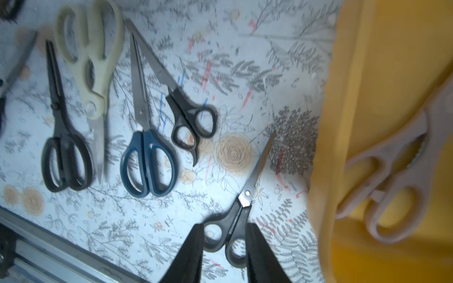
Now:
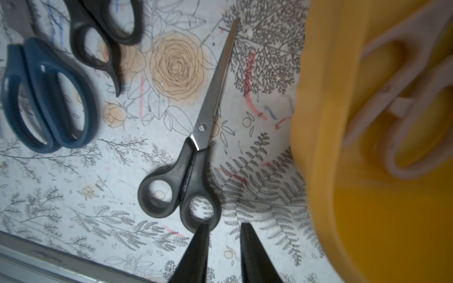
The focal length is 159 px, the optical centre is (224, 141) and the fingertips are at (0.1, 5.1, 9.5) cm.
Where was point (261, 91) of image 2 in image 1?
[287, 172]
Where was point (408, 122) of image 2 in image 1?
[383, 206]
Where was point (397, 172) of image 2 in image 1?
[378, 237]
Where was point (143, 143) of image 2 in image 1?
[204, 196]
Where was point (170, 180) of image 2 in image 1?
[222, 225]
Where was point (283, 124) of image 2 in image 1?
[301, 195]
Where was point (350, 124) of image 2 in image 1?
[345, 203]
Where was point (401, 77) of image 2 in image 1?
[375, 178]
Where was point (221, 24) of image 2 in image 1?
[264, 132]
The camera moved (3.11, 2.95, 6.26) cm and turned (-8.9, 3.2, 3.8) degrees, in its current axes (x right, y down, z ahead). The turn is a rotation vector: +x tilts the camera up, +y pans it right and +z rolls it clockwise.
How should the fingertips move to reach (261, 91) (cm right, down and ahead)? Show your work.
In image 1: (287, 172)
Lens distortion: small, but non-square pixels can throw off triangulation
Estimated depth ≈ 9.9 cm
Right of the camera ≈ 2.3 cm
Down from the camera ≈ -2.9 cm
From the fingertips = (right, down, depth) - fingertips = (2.3, -2.9, 9.9) - (0.1, 5.1, 9.5) = (2.2, -8.0, 0.4) cm
Between the fingers? no
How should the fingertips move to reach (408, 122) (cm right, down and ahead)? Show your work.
In image 1: (383, 206)
Lens distortion: small
With the camera's turn undone = (383, 206) rotated by (8.9, -3.2, -3.8) degrees = (363, 167)
Shift in x = 363 - 408 = -45 px
Pixels from centre = 363 - 224 = 139 px
Depth = (focal length × move right - pixels from centre × move ahead) / shift = (159 × 3.11 - 139 × 6.26) / (-45) = (494.49 - 870.14) / (-45) = -375.65 / (-45) = 8.3 cm
Right of the camera = (x - centre x) × depth / focal length = (408 - 224) × 8.3 / 159 = 9.6 cm
Down from the camera = (y - centre y) × depth / focal length = (122 - 141) × 8.3 / 159 = -1.0 cm
From the fingertips = (right, down, depth) - fingertips = (9.6, -1.0, 8.3) - (0.1, 5.1, 9.5) = (9.5, -6.1, -1.2) cm
Between the fingers? no
